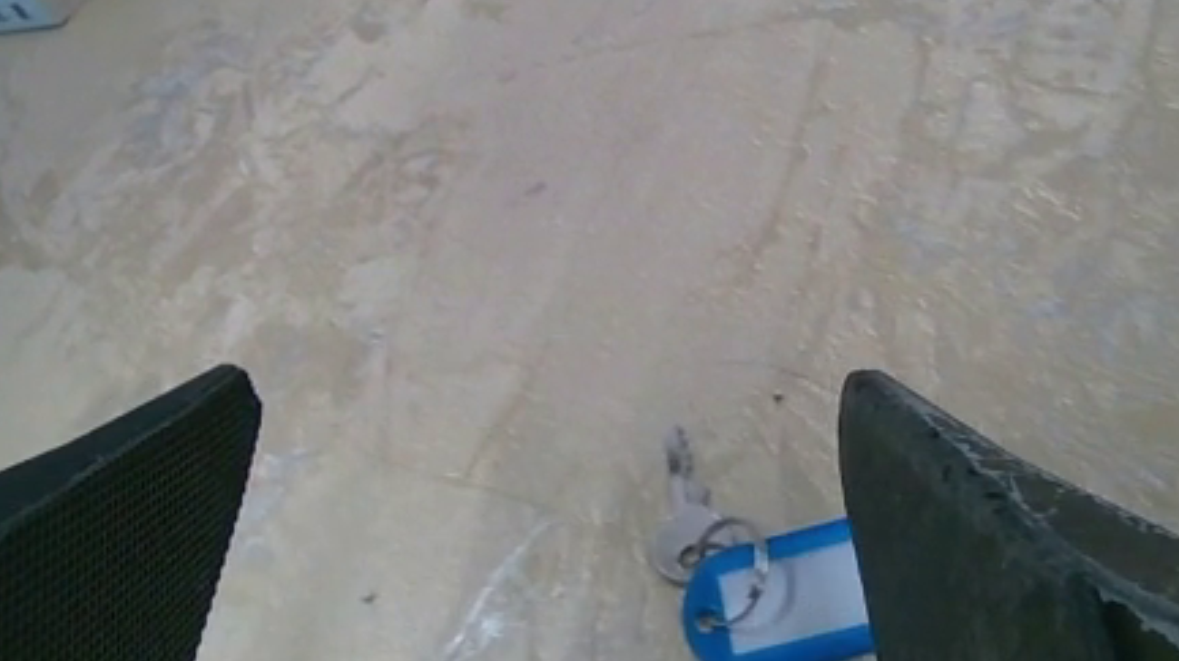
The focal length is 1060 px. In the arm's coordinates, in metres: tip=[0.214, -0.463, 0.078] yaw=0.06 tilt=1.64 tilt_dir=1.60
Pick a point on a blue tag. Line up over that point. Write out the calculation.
Blue tag: pixel (788, 597)
Spot straight below the gripper: (672, 586)
Gap right in the picture ≈ 0.020 m
Gap up in the picture ≈ -0.005 m
Picture right, in the arm's axes = (cos(yaw), sin(yaw)) = (cos(0.06), sin(0.06)) = (0.998, 0.060)
Picture up, in the arm's axes = (-sin(yaw), cos(yaw)) = (-0.060, 0.998)
Move = gap right * picture right + gap up * picture up = 0.020 * (0.998, 0.060) + (-0.005) * (-0.060, 0.998) = (0.020, -0.004) m
Goal = tip + move = (0.214, -0.463) + (0.020, -0.004) = (0.234, -0.467) m
Distance to move = sqrt(0.020^2 + (-0.004)^2) = 0.02040 m
Already lined up (within 0.02 m)? 0.02040 >= 0.02, so no
